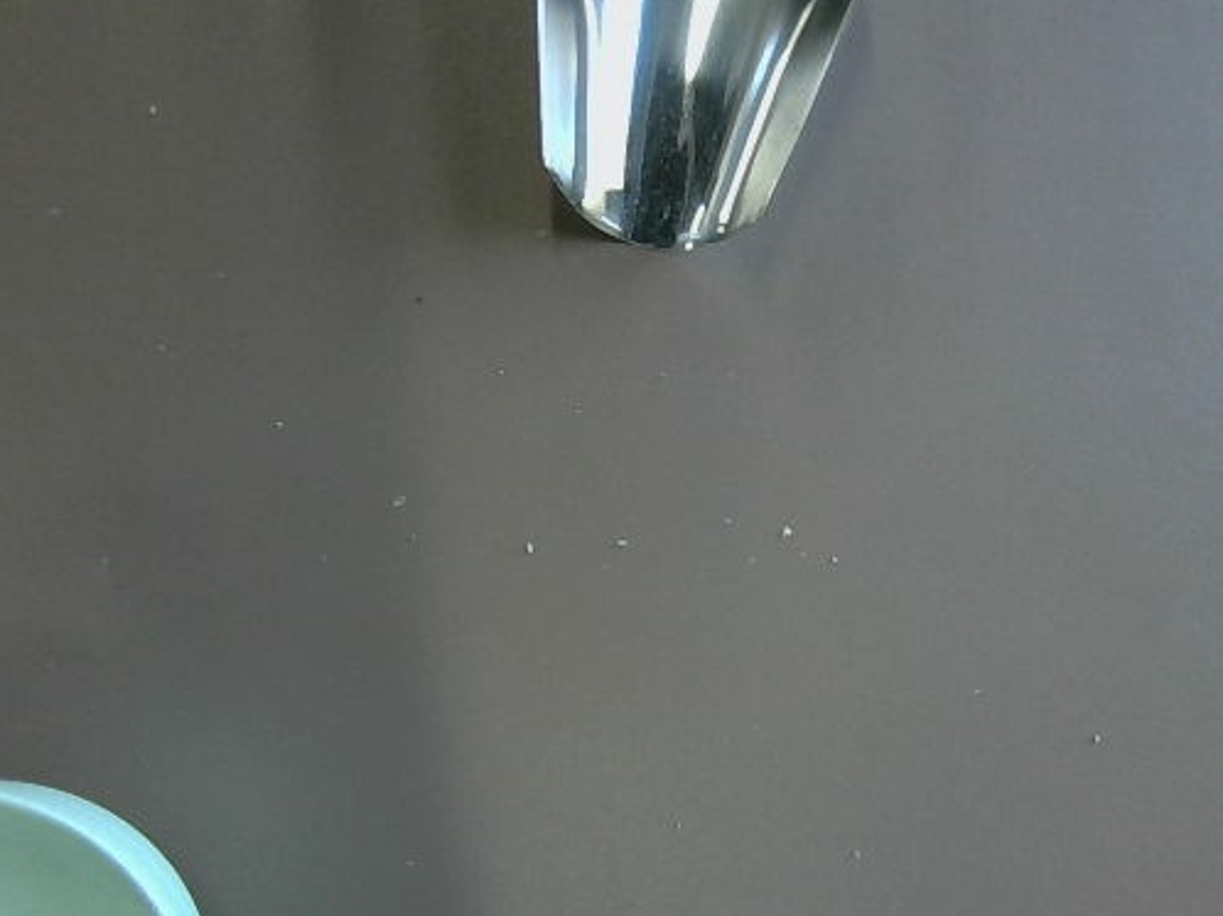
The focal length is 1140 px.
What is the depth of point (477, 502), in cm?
35.3
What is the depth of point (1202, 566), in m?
0.369
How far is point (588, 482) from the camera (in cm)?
35.5
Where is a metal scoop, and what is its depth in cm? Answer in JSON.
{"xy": [688, 15], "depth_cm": 33.2}
